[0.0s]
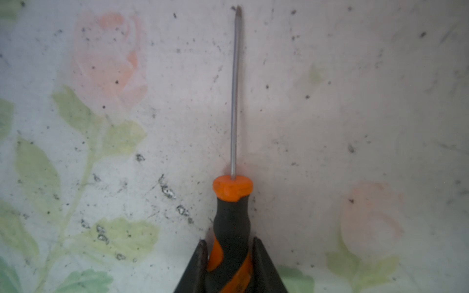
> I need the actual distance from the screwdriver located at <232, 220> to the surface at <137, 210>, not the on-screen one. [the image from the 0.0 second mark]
2.3 in
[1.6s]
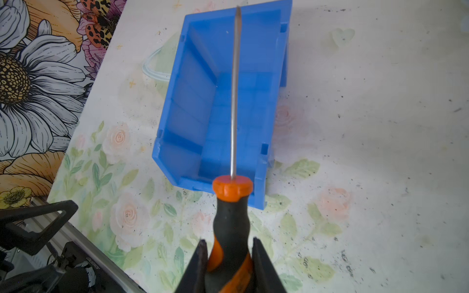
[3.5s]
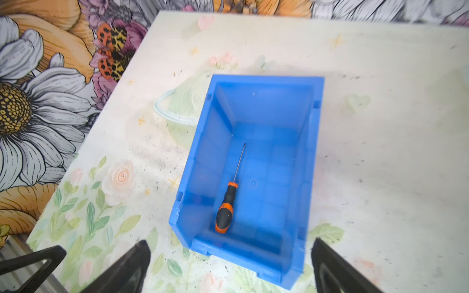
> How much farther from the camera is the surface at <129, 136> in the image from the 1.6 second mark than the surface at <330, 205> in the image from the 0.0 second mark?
12.2 in
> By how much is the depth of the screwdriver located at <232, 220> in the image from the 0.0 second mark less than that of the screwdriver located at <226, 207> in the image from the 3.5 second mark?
7.9 in
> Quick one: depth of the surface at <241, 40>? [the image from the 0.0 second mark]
3.0 in
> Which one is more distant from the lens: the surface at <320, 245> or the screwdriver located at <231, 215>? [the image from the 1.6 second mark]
the surface at <320, 245>
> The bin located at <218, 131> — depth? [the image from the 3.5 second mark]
10.8 in
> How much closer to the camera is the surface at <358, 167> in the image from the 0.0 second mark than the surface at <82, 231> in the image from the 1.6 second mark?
12.3 in
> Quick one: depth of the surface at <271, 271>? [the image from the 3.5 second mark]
8.1 in
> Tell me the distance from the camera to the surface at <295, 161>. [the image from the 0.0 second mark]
3.3 in
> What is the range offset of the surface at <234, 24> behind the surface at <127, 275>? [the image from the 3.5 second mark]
13.8 in
